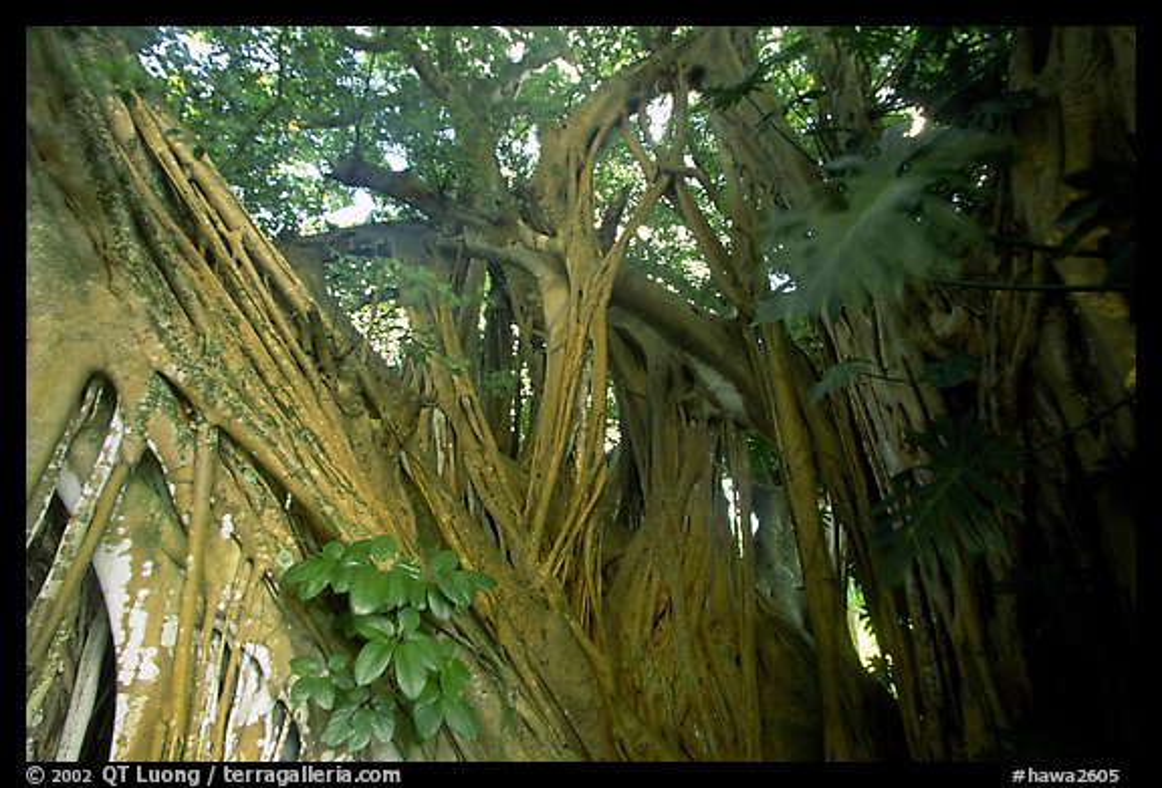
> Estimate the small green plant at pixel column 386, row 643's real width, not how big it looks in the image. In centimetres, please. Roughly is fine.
The small green plant at pixel column 386, row 643: about 65 centimetres.
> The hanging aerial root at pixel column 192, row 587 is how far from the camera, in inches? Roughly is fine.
94 inches.
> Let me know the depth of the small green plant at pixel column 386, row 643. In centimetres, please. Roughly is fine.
It's about 244 centimetres away.
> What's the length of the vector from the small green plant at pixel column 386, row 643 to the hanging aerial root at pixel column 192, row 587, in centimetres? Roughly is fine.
They're about 62 centimetres apart.
